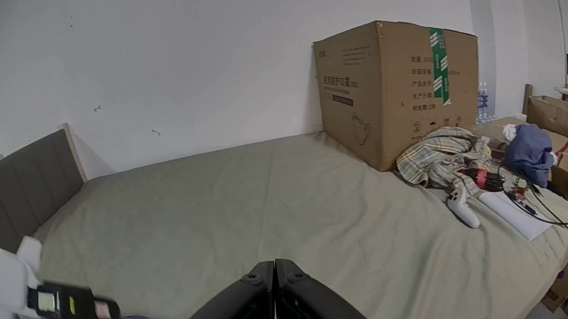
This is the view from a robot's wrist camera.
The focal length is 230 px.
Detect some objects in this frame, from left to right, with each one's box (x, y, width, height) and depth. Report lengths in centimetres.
- large cardboard box: [314, 21, 164, 150]; 62.7 cm
- plaid shirt: [397, 127, 99, 69]; 59.6 cm
- white game controller: [447, 188, 33, 40]; 46.2 cm

